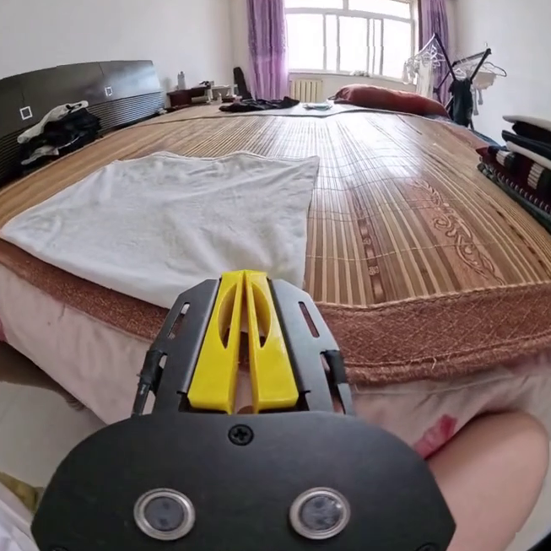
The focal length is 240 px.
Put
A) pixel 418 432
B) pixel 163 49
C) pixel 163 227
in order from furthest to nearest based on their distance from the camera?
pixel 163 49
pixel 163 227
pixel 418 432

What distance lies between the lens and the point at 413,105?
1.191 m

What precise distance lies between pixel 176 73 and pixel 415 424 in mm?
3416

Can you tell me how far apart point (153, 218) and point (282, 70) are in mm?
4357

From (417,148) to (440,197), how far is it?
0.359m

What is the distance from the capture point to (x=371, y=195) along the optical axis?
0.374 meters

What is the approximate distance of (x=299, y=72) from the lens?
3202mm

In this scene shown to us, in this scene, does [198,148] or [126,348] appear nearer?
[126,348]

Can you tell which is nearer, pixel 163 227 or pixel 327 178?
pixel 163 227

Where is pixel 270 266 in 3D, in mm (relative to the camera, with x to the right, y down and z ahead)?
(-6, -10, 263)

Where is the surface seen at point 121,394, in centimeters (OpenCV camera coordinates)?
(-14.1, 11.8, 18.4)

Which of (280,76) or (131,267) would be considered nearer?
(131,267)

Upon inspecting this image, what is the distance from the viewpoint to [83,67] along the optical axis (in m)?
0.990

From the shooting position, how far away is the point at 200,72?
244.9cm

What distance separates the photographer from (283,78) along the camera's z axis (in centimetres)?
320.7

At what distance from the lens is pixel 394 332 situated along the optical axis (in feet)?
0.637

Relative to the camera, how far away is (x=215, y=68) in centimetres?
273.0

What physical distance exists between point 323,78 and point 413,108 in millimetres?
3056

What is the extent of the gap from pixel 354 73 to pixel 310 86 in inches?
32.43

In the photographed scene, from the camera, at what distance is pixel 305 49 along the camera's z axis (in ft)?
9.722

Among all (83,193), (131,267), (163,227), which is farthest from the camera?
(83,193)

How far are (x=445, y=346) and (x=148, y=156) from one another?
811mm

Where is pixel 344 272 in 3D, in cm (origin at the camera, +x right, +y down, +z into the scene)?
(7.7, -0.2, 26.3)
